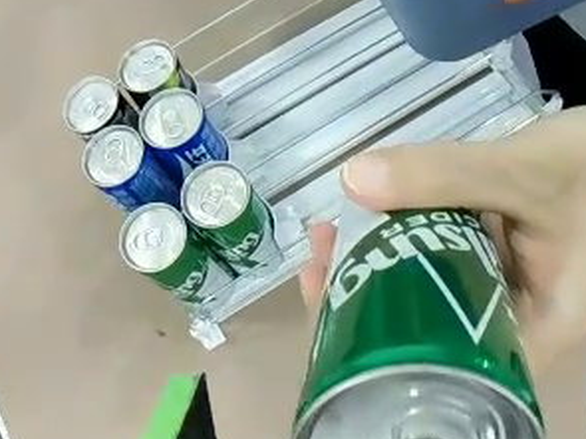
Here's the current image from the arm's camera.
Q1. Of the right or left border of the picture, which does the green can @ (x=155, y=243) sit away from?
A1. right

Q2. If the green can @ (x=155, y=243) were slid straight up to the top edge of the photo, would it still be in the right half?
A2. no

